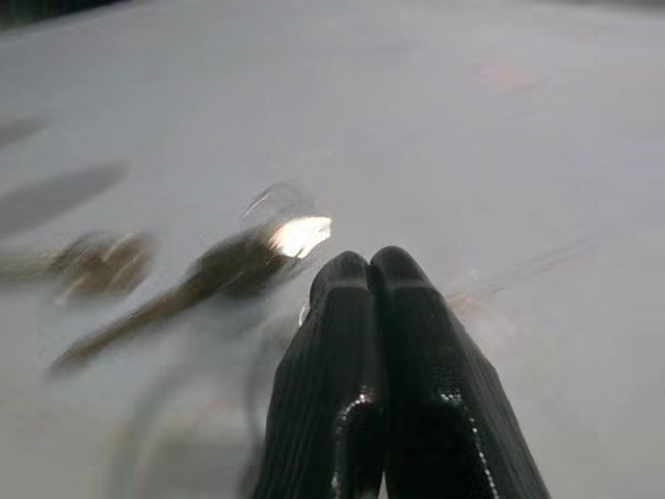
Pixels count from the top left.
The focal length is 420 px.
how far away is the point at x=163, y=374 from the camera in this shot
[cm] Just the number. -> 12.3
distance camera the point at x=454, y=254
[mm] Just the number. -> 172
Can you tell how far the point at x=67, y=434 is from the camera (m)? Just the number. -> 0.108
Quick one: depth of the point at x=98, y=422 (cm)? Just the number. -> 11.2
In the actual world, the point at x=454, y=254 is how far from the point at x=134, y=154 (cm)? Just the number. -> 16.7
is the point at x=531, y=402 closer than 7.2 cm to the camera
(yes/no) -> no
